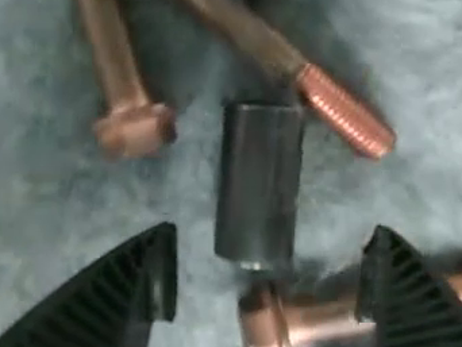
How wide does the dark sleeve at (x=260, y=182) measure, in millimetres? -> about 17 mm
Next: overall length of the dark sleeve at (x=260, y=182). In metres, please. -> about 0.036 m
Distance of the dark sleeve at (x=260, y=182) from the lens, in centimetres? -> about 12.6 cm
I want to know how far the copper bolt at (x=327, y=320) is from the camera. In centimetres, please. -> about 13.5 cm
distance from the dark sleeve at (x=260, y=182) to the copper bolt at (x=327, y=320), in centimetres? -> about 3.6 cm
